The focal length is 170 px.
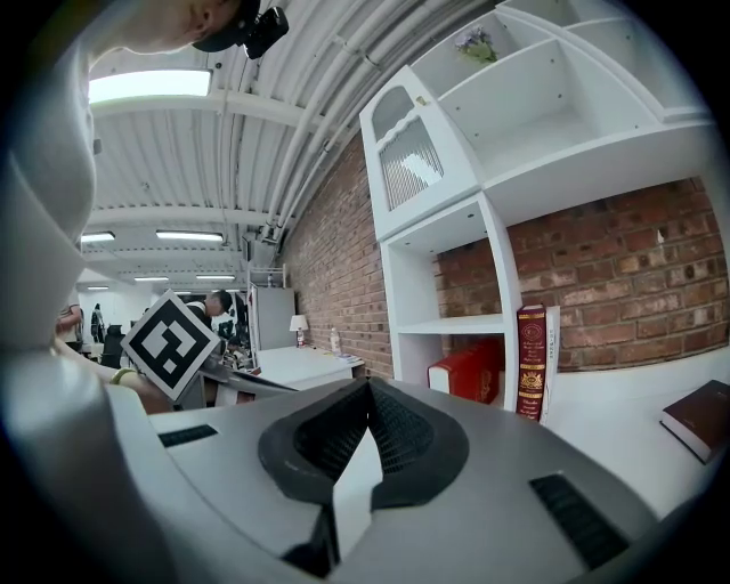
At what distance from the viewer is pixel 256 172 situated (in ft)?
5.761

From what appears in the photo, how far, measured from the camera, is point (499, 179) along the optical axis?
236mm

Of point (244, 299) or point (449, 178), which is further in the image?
point (244, 299)

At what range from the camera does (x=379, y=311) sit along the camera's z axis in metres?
0.976

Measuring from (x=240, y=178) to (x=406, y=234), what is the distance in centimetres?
268.2

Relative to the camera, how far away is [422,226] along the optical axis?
14.87 inches

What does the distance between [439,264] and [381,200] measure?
358 mm

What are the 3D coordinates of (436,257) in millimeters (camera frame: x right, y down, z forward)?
(283, -143, 677)

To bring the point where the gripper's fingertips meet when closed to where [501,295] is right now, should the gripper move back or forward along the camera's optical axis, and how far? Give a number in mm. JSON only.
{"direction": "forward", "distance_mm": 142}

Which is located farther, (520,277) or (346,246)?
(346,246)

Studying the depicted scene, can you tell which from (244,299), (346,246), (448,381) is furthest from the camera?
(244,299)

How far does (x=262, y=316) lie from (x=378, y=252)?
1.759m

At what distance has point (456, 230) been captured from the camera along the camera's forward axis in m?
0.404

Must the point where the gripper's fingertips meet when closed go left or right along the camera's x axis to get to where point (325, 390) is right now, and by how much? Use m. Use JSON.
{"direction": "left", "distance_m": 0.018}

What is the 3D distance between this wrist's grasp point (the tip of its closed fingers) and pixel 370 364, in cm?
101.7

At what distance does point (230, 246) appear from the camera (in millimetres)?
3334

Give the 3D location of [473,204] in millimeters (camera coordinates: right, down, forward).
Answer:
(208, -171, 285)

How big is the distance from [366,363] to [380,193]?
967 mm

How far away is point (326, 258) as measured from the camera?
153.9 centimetres

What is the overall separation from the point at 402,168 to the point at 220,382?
562 millimetres

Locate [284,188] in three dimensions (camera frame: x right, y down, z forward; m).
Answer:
(-1.136, -1.405, 2.009)

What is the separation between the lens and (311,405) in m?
0.073

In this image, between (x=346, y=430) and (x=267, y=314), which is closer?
(x=346, y=430)

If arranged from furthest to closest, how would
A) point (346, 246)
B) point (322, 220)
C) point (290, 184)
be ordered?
1. point (290, 184)
2. point (322, 220)
3. point (346, 246)

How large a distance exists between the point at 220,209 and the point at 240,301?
1.894m

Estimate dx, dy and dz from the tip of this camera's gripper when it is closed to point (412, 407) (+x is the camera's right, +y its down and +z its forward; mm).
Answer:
(28, 2, -35)

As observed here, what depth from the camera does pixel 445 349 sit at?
0.638m
